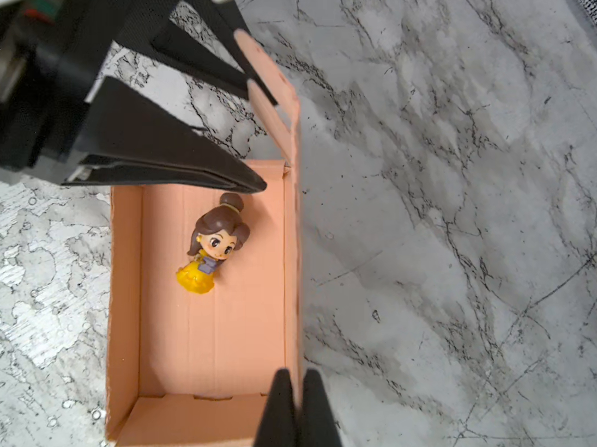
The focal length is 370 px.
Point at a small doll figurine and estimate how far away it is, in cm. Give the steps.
Position in the image: (219, 235)
Edge pixels: (194, 229), (230, 255)
Apparent size = √((230 - 194)² + (255 - 229)²) = 44 px
Physical size ≈ 2.6 cm
Distance from the camera = focal length × physical size / apparent size = 370 × 2.6 / 44 = 21.9 cm
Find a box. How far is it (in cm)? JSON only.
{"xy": [198, 351], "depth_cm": 24.0}
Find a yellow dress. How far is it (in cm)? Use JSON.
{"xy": [198, 281], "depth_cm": 22.6}
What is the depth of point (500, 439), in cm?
27.0
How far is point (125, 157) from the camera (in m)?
0.110
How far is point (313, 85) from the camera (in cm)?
28.5
